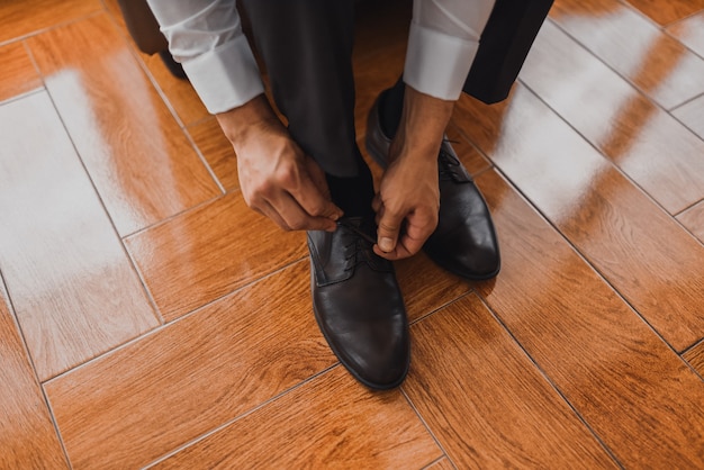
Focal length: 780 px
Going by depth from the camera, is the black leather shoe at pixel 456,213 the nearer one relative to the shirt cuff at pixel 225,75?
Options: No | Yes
No

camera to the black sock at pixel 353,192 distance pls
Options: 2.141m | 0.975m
0.975m

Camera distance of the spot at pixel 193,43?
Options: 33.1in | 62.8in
33.1in

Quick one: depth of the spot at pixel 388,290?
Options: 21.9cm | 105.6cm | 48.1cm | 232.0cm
105.6cm

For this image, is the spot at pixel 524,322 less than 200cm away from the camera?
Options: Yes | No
Yes

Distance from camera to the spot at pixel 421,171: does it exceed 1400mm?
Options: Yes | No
No

